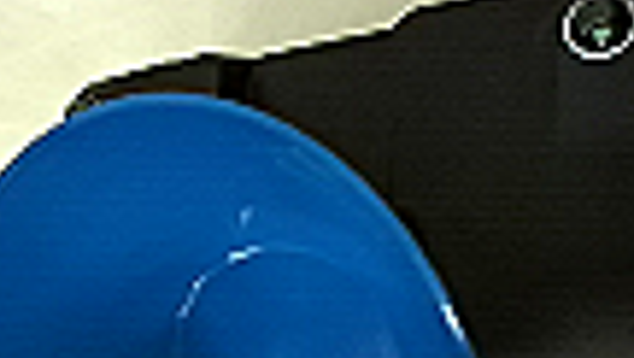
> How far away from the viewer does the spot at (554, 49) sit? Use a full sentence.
The camera sees the spot at (554, 49) at a depth of 41.9 cm.
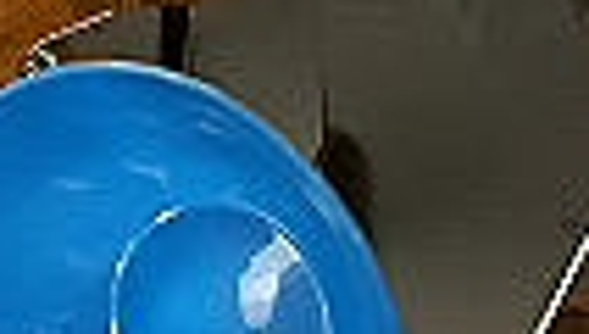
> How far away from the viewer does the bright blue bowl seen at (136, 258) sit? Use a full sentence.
The camera sees the bright blue bowl seen at (136, 258) at a depth of 18.9 cm.
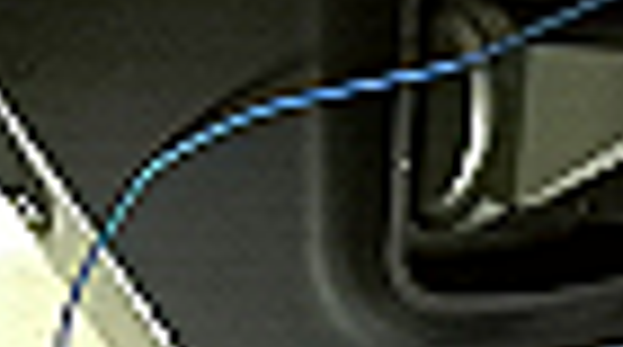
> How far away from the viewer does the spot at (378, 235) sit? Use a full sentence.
The camera sees the spot at (378, 235) at a depth of 42.8 cm.
